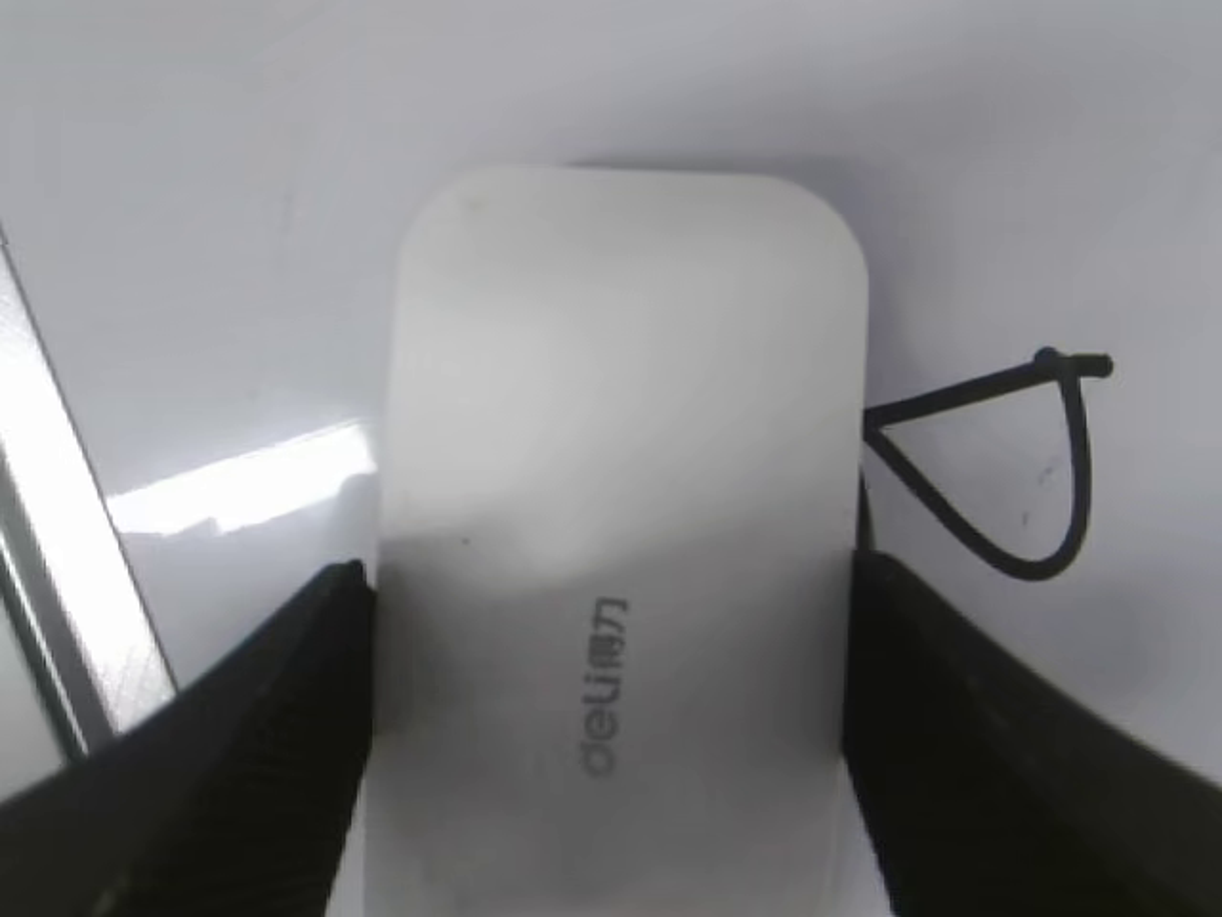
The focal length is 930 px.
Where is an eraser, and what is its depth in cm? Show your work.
Location: (615, 554)
Edges: (380, 539), (850, 553)
Size in the image = √((850 - 380)² + (553 - 539)²) = 470 px
Physical size ≈ 5.6 cm
Distance = focal length · physical size / size in the image = 930 · 5.6 / 470 = 11.1 cm
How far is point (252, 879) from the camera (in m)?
0.077
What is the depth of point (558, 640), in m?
0.109
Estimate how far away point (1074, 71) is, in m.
0.157
